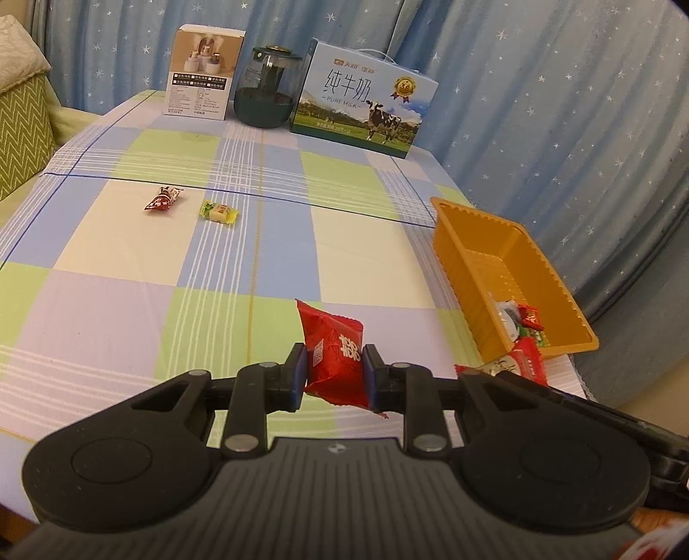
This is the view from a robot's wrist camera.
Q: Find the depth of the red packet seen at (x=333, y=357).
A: Around 140 millimetres
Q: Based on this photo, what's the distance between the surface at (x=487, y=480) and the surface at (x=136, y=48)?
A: Around 1262 millimetres
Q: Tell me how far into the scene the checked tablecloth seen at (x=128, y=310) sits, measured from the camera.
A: Around 249 millimetres
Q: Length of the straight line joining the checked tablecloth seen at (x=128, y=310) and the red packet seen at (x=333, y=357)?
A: Around 217 millimetres
